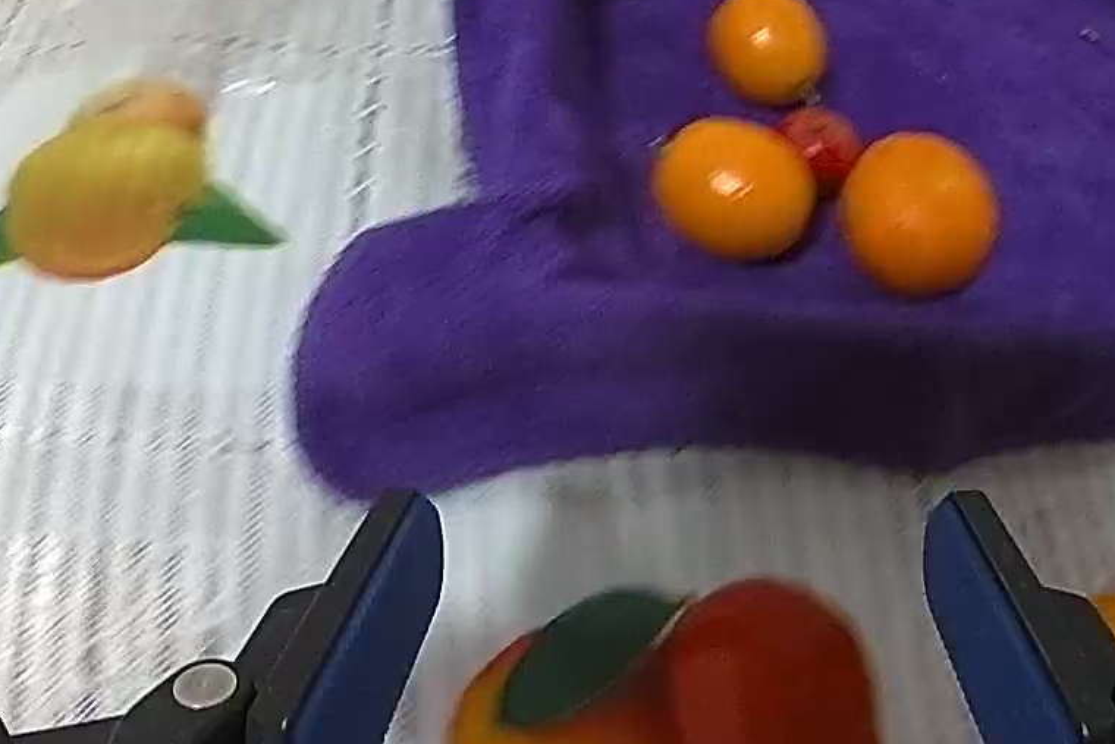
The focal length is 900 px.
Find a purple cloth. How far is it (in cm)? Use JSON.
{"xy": [523, 323], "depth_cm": 15.5}
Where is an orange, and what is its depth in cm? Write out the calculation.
Pixel: (914, 212)
Endpoints: (849, 174), (986, 256)
Apparent size = √((986 − 849)² + (256 − 174)²) = 160 px
True size ≈ 3.9 cm
Distance = focal length × true size ÷ apparent size = 900 × 3.9 ÷ 160 = 21.9 cm
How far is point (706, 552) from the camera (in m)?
0.174
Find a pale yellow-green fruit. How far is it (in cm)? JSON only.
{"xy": [99, 191], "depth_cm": 18.8}
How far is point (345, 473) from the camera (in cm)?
15.8
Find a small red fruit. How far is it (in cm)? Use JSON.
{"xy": [825, 138], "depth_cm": 22.2}
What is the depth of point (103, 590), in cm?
13.7
